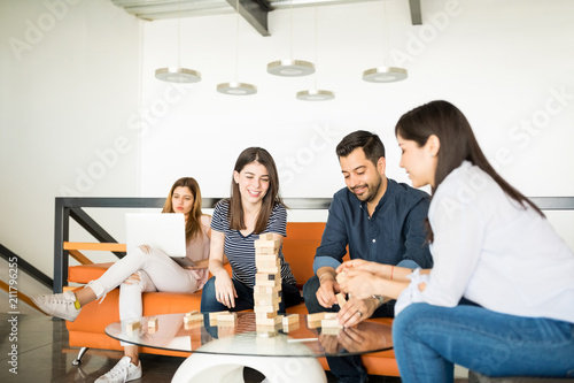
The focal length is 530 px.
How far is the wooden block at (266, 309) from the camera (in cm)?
176.2
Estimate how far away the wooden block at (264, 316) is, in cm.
176.5
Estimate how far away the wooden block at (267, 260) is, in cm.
180.7
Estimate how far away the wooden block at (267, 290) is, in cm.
179.0
